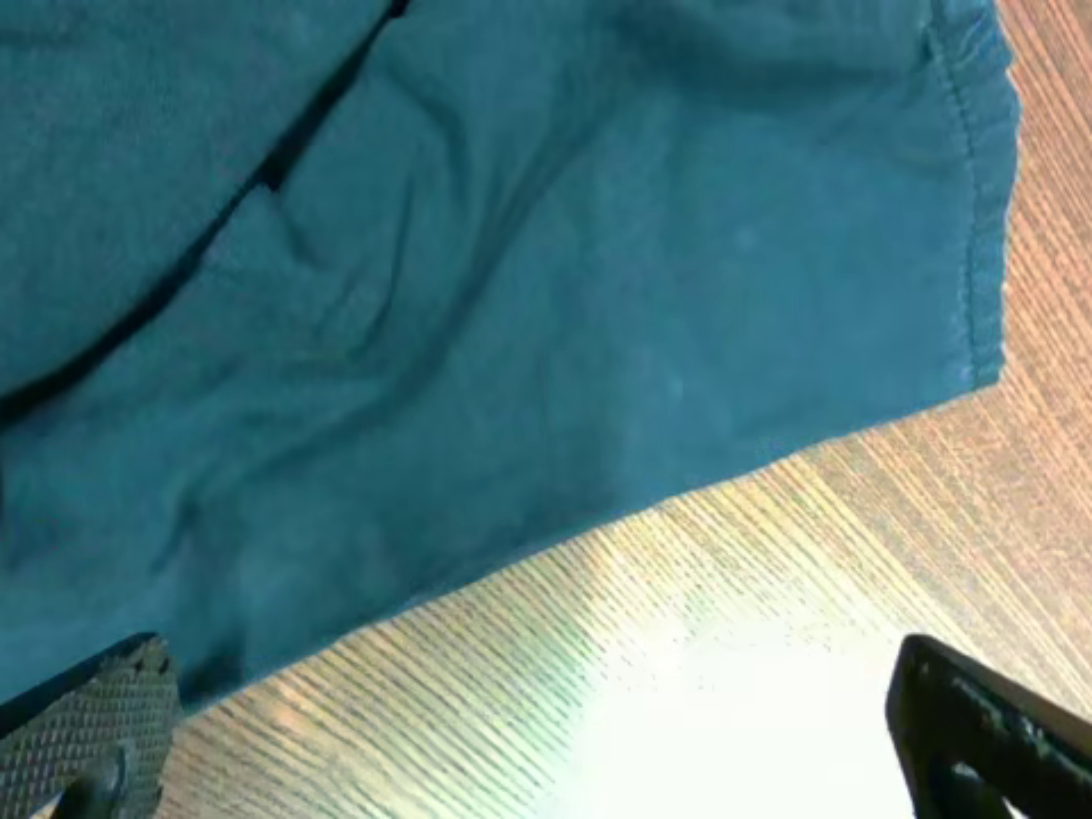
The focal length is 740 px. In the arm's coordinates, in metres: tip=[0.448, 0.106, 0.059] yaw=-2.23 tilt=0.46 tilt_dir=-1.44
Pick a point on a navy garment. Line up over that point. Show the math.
Navy garment: at (321, 287)
Going straight down, the gripper lands at: (436, 536)
Error right in the picture ≈ -0.023 m
Error up in the picture ≈ 0.049 m
Picture right, in the arm's axes = (cos(yaw), sin(yaw)) = (cos(-2.23), sin(-2.23)) = (-0.612, -0.790)
Picture up, in the arm's axes = (-sin(yaw), cos(yaw)) = (0.790, -0.612)
Move = error right × picture right + error up × picture up = -0.023 × (-0.612, -0.790) + 0.049 × (0.790, -0.612) = (0.053, -0.012) m
New position = tip + move = (0.448, 0.106) + (0.053, -0.012) = (0.501, 0.094) m
Distance to move = √(0.053² + (-0.012)²) = 0.054 m
Already lined up (within 0.02 m)? 0.054 ≥ 0.02, so no
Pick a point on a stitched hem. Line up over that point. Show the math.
Stitched hem: at (974, 55)
Going straight down, the gripper lands at: (436, 536)
Error right in the picture ≈ 0.126 m
Error up in the picture ≈ 0.107 m
Picture right, in the arm's axes = (cos(yaw), sin(yaw)) = (cos(-2.23), sin(-2.23)) = (-0.612, -0.790)
Picture up, in the arm's axes = (-sin(yaw), cos(yaw)) = (0.790, -0.612)
Move = error right × picture right + error up × picture up = 0.126 × (-0.612, -0.790) + 0.107 × (0.790, -0.612) = (0.007, -0.165) m
New position = tip + move = (0.448, 0.106) + (0.007, -0.165) = (0.455, -0.059) m
Distance to move = √(0.007² + (-0.165)²) = 0.165 m
Already lined up (within 0.02 m)? 0.165 ≥ 0.02, so no
